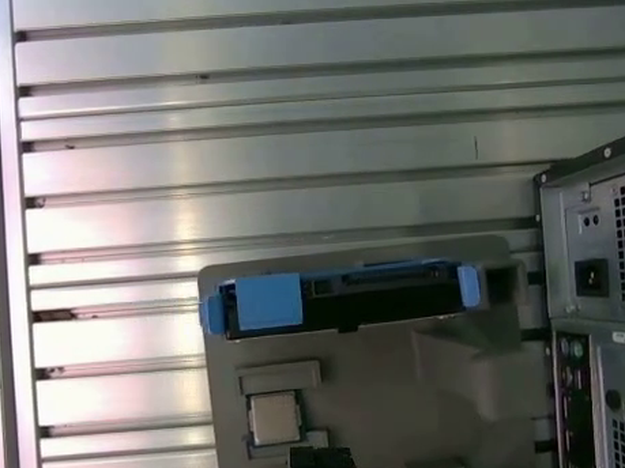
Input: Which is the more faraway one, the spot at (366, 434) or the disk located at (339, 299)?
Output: It would be the spot at (366, 434).
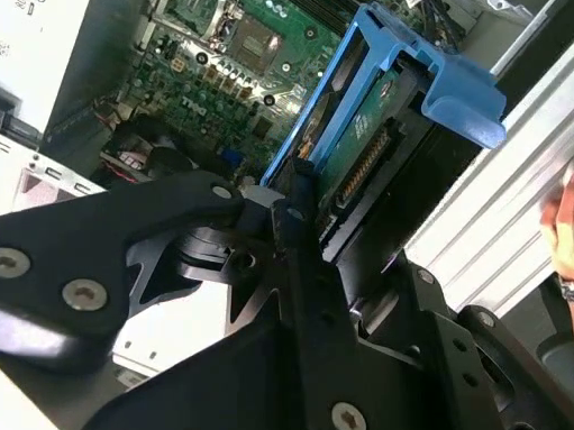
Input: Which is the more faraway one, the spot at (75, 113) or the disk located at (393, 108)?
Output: It would be the spot at (75, 113).
